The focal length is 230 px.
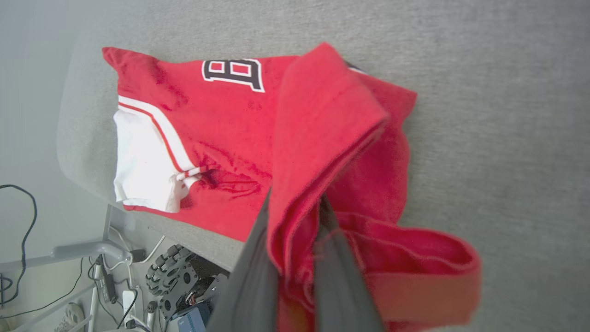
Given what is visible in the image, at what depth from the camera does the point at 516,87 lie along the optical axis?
0.389 ft

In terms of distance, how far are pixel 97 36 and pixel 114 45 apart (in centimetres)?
10.6

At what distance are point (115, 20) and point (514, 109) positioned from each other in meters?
0.540

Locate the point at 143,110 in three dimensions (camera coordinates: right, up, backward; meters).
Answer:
(-0.171, 0.062, -0.253)

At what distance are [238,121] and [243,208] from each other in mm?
76

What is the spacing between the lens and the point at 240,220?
201 mm

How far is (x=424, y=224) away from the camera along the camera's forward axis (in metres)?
0.139

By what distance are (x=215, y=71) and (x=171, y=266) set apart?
0.507 meters

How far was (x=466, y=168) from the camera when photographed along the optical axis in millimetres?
129

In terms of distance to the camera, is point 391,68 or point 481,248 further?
point 391,68

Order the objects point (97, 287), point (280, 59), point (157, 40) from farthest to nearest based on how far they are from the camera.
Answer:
point (97, 287)
point (157, 40)
point (280, 59)

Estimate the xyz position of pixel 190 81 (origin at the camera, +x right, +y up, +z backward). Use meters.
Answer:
(-0.104, 0.084, -0.226)

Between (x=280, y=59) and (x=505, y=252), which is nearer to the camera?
(x=505, y=252)

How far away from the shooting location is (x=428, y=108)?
137 millimetres

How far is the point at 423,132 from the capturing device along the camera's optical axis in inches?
5.45

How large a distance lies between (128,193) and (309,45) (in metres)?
0.263

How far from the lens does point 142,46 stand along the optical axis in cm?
30.6

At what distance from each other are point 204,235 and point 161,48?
0.785ft

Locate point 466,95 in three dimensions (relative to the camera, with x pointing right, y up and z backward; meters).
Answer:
(0.101, 0.041, -0.129)

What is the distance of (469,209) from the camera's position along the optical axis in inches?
5.06

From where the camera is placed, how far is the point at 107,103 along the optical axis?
36.0 centimetres

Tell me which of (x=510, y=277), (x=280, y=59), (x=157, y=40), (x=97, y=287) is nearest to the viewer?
(x=510, y=277)

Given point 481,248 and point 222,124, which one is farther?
point 222,124
